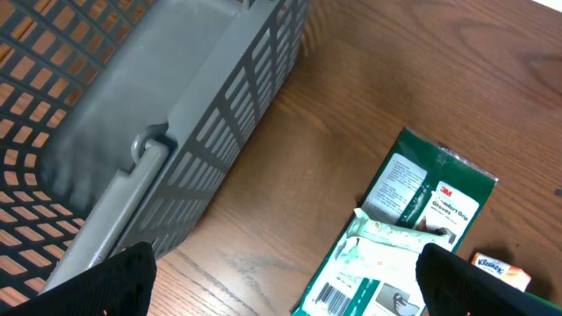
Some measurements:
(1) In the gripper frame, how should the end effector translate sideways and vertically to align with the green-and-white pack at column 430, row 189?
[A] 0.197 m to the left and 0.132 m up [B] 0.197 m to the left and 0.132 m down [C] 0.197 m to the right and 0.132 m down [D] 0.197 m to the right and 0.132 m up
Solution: C
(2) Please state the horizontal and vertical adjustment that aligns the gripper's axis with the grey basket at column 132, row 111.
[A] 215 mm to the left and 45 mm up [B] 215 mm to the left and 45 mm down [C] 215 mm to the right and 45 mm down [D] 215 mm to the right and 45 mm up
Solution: B
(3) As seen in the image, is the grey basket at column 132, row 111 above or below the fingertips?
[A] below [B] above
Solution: B
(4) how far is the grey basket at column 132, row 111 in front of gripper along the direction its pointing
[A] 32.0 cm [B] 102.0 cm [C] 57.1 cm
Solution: A
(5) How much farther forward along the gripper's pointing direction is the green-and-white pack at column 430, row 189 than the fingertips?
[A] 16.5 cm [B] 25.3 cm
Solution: B
